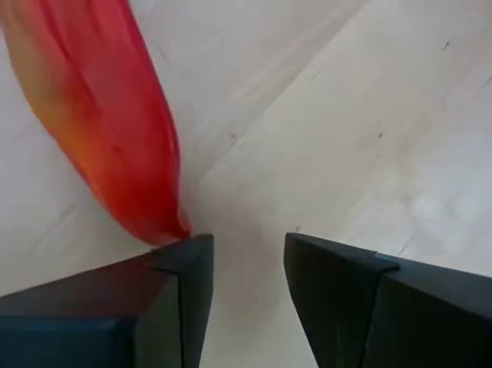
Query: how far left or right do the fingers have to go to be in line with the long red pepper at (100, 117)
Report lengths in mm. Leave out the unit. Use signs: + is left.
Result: 38
